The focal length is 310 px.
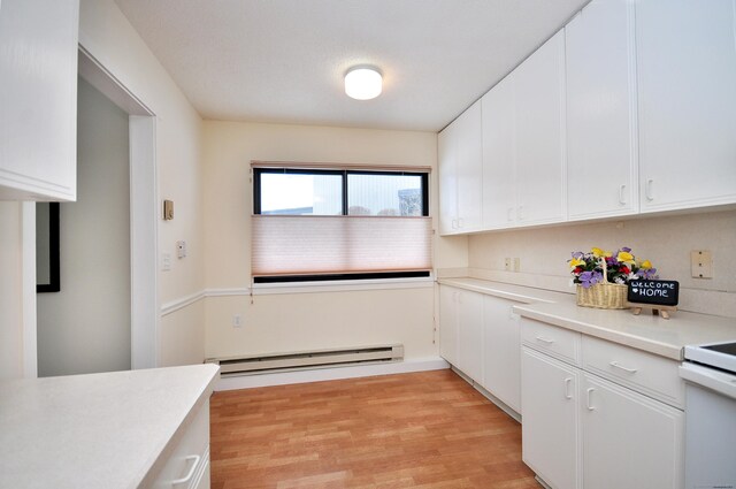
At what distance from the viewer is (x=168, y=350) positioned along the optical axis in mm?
2111

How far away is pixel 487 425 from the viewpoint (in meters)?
2.20

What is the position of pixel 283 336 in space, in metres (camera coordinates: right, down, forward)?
(-0.83, 0.90, 3.02)

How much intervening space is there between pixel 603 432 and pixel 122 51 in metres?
2.89

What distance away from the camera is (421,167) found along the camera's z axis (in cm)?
333

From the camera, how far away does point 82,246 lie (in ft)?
6.28

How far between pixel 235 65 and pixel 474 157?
6.51 feet

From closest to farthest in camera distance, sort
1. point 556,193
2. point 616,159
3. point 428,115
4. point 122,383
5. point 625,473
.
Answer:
point 122,383 < point 625,473 < point 616,159 < point 556,193 < point 428,115

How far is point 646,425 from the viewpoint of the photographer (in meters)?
1.09

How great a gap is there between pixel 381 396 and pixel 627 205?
222 centimetres

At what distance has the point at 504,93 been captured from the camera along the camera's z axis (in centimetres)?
227

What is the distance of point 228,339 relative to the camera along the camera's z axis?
293cm

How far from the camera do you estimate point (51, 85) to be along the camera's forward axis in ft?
2.56

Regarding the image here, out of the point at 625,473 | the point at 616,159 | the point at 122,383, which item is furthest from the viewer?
the point at 616,159

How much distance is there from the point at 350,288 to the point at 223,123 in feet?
6.67

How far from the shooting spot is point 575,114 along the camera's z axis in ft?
5.58

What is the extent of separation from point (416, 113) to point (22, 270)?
2.79 meters

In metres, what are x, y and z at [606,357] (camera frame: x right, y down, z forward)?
(0.96, 0.45, 1.24)

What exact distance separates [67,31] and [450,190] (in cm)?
281

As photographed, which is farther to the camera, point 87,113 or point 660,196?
point 87,113

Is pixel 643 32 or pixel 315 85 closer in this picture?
pixel 643 32

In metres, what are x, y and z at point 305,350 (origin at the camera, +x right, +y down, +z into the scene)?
(-0.61, 1.03, 3.01)

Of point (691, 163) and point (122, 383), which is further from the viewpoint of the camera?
point (691, 163)
